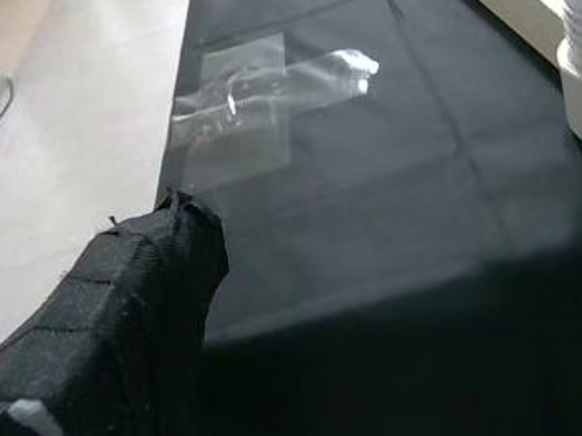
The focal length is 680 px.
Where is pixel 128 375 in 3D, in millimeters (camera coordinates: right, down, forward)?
(-17, 16, 76)

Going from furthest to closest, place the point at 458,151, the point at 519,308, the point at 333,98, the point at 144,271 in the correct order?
the point at 333,98 > the point at 458,151 > the point at 519,308 > the point at 144,271

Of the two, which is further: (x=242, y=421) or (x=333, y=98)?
(x=333, y=98)

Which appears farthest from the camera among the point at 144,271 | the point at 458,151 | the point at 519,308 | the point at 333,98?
the point at 333,98

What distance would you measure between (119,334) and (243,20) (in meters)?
0.440

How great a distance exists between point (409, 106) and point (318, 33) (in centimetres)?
12.0

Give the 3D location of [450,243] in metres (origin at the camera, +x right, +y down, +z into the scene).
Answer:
(0.063, 0.010, 0.261)

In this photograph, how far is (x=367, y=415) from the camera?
271mm

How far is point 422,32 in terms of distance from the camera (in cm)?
39.6

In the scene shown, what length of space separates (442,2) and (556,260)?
23.4cm

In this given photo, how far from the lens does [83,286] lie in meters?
0.078

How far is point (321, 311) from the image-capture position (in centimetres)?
25.8

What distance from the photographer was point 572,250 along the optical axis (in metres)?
0.243

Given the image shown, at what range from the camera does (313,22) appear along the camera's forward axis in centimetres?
44.9

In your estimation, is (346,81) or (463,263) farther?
(346,81)

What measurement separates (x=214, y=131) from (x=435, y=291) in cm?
17.7

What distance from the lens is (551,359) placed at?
0.257m

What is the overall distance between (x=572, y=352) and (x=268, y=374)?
117 millimetres

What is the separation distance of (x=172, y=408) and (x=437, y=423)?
20.5cm

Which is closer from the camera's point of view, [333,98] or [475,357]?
[475,357]

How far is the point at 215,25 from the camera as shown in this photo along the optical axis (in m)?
0.495

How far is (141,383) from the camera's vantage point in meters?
0.079

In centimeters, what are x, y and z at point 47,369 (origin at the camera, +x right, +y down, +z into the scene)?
(-2.2, 1.4, 6.7)
